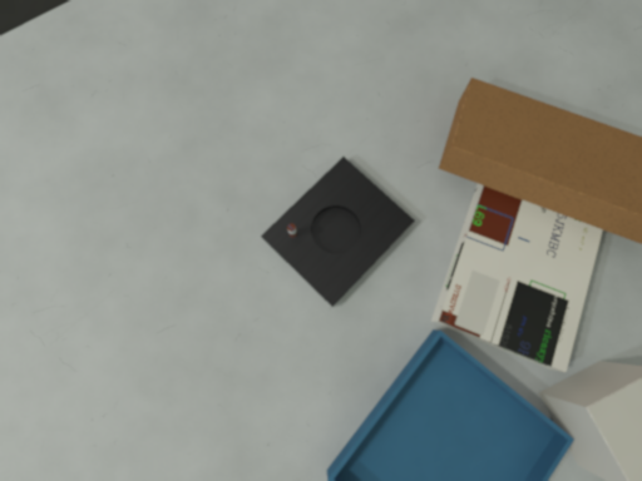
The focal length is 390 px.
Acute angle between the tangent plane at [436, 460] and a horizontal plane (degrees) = 0 deg
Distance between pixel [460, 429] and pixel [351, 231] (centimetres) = 14.4 cm
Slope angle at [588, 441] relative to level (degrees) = 90 deg
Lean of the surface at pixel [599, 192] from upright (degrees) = 74 deg
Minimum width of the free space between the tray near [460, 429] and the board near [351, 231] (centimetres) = 5.8 cm
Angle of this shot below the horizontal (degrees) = 78 deg
